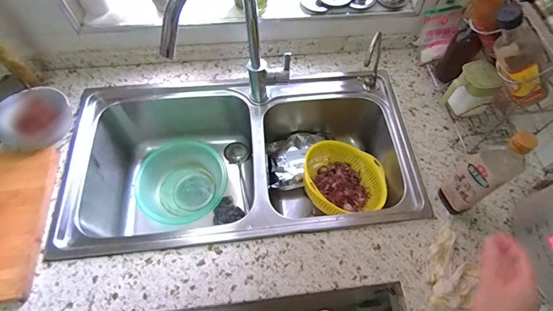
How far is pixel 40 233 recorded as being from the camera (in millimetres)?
659

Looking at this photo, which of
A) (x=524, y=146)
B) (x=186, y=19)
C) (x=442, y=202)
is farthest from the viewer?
(x=186, y=19)

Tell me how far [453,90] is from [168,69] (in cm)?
67.6

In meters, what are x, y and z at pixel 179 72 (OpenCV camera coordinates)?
(-0.242, -0.210, 0.860)

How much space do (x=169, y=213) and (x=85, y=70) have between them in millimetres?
417

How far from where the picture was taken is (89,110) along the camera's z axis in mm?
818

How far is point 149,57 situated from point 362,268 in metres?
0.702

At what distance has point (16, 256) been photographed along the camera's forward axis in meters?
0.632

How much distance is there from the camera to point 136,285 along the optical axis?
62.7 cm

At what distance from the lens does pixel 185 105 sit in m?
0.888

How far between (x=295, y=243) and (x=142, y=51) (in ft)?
1.968

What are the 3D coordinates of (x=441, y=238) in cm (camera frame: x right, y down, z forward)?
(32.2, 16.2, 63.5)

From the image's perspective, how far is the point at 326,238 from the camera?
0.653 m

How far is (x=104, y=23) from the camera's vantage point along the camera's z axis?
31.36 inches

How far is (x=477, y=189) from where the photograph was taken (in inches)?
22.40

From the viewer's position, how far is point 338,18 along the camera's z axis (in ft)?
2.700

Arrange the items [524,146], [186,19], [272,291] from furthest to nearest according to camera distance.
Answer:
[186,19] > [272,291] > [524,146]

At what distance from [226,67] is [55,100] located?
0.374 metres

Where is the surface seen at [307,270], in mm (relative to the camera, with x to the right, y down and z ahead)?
(60, 213, 627)

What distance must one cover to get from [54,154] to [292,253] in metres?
0.534

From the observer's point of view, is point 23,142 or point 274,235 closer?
point 274,235

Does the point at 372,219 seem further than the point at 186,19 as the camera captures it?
No
